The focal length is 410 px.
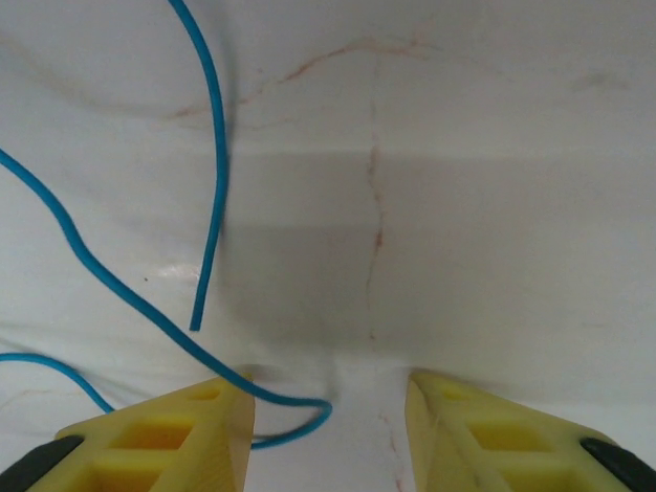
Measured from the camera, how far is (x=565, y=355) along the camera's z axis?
8.8 cm

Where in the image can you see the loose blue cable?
[219,174]

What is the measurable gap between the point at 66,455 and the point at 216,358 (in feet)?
0.129

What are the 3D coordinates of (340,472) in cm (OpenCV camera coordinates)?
(0.3, 6.1, 11.0)

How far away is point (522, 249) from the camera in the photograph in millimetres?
79

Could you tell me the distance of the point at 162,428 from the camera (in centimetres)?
7.3

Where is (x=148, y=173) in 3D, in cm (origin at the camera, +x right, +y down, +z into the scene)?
(-3.5, -1.4, 7.9)

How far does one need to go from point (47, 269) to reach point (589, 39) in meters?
0.113

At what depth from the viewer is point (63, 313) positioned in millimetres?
96

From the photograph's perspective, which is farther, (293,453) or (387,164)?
(293,453)

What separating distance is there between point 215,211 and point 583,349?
0.082 metres

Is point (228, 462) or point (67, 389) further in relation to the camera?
point (67, 389)

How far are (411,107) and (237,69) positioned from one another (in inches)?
1.20

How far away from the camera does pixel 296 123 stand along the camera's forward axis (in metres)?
0.073

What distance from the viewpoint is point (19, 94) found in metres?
0.075

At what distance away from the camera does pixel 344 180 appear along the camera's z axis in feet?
0.251

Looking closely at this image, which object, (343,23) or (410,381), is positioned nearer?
(343,23)

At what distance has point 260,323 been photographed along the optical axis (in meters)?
0.092
